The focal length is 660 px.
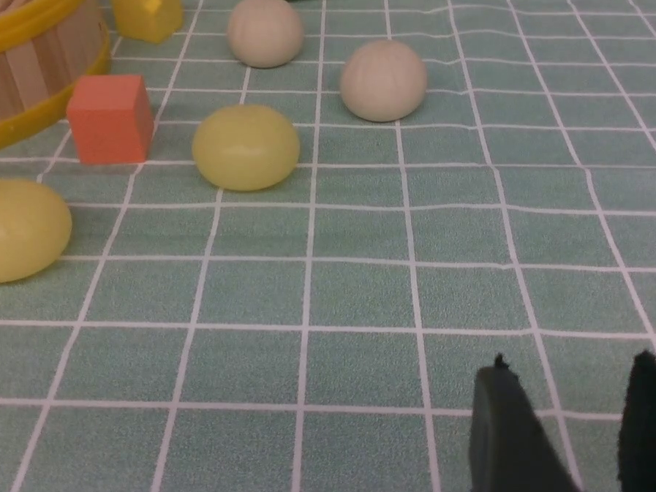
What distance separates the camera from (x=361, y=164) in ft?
1.197

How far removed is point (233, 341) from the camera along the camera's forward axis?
27.5 cm

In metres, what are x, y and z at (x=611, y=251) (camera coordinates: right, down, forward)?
(0.132, 0.002, 0.314)

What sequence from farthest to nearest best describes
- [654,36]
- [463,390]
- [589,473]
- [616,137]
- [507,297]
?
[654,36]
[616,137]
[507,297]
[463,390]
[589,473]

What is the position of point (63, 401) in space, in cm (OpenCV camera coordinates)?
(-10.2, 6.0, 25.4)

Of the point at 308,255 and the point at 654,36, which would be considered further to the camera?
the point at 654,36

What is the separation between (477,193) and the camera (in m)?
0.346

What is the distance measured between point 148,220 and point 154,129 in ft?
0.271

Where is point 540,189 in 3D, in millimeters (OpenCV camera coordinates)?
(110, -29, 348)

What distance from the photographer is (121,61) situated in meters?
0.451

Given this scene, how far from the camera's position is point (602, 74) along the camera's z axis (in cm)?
43.5

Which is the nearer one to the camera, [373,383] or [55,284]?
[373,383]

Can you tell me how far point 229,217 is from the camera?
0.332 meters

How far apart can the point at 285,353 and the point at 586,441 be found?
11.7 centimetres

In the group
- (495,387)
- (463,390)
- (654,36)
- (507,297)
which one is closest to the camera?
(495,387)

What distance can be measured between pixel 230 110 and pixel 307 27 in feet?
0.581

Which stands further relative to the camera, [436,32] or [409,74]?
[436,32]

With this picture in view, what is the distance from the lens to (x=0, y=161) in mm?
367

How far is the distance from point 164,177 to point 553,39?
0.290m

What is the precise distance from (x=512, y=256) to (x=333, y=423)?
12.3 cm

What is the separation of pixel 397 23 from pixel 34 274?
0.317 metres

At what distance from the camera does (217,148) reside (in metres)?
0.328

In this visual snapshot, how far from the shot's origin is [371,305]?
289 millimetres
